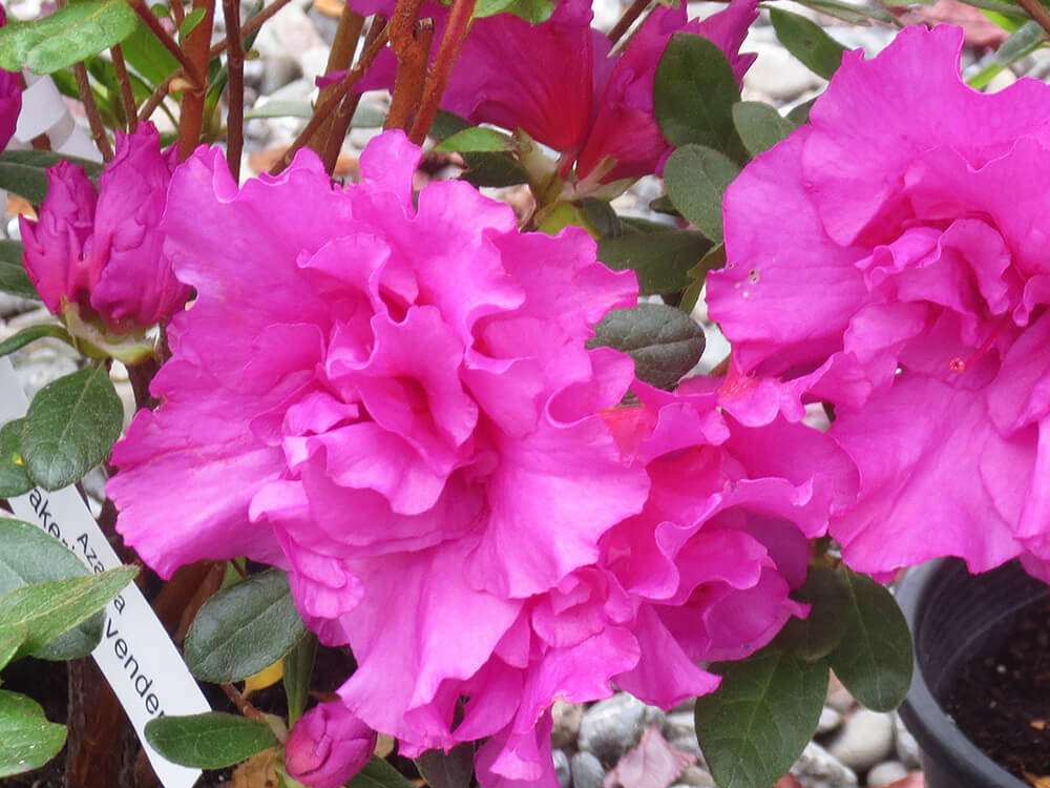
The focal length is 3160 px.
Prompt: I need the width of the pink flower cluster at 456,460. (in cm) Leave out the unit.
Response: 11.2

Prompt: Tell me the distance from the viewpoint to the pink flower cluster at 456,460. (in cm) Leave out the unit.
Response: 49.5

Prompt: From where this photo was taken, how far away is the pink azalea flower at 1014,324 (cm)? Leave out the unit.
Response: 51.7

